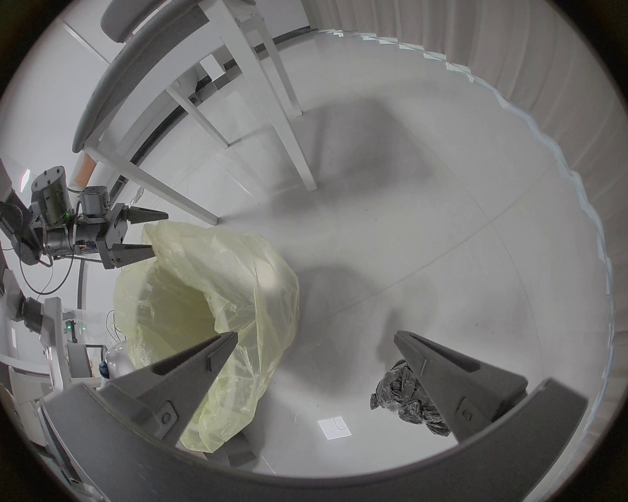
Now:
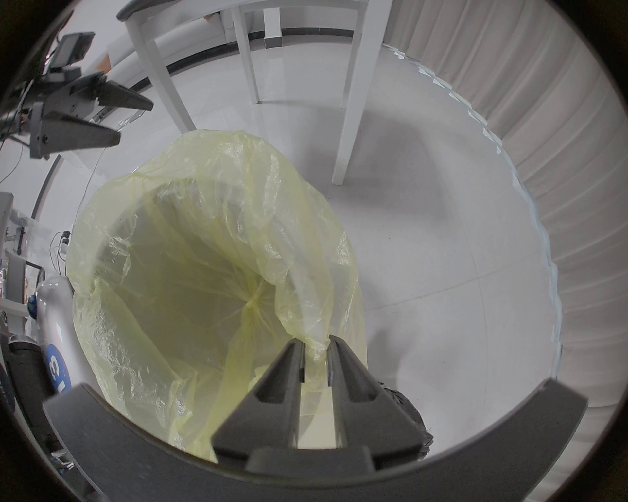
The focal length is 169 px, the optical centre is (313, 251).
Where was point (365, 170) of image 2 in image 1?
[335, 164]
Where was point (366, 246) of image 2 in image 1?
[355, 235]
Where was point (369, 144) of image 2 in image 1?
[332, 138]
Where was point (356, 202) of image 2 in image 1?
[335, 198]
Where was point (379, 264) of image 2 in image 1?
[374, 247]
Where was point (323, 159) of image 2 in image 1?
[295, 173]
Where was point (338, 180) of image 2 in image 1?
[311, 187]
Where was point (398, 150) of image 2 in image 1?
[361, 130]
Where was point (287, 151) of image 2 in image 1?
[264, 179]
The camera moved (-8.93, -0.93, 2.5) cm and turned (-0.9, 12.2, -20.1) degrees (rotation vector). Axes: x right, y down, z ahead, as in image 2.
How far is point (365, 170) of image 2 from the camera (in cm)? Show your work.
Same point in image 1: (335, 164)
Lens distortion: too large to triangulate
Estimated depth ≈ 40.5 cm
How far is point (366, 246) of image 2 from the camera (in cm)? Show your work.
Same point in image 1: (355, 235)
Lens distortion: small
Without the rotation = (355, 235) rotated by (0.9, -12.2, 20.1) degrees = (322, 242)
Shift in x = 322 - 366 = -44 px
Pixels from centre = 322 - 313 = 9 px
Depth = (focal length × move right - pixels from centre × move ahead) / shift = (169 × (-8.93) - 9 × 2.5) / (-44) = (-1509.17 - 22.5) / (-44) = -1531.67 / (-44) = 34.8 cm
